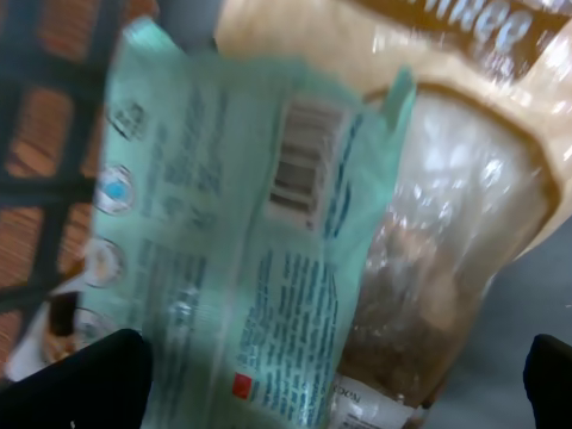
Would it be wrong to say the beige plastic pouch is in the right half of the picture?
=> no
To bring the mint green packet seen at (x=246, y=180) toward the beige plastic pouch, should the gripper drag it leftward in the image?
=> no
Treated as a south-up map, would the mint green packet seen at (x=246, y=180) lie to the north of the beige plastic pouch?
=> yes
If the photo is rotated 90 degrees clockwise, which ends up farther right: the beige plastic pouch or the mint green packet seen at (x=246, y=180)?
=> the beige plastic pouch
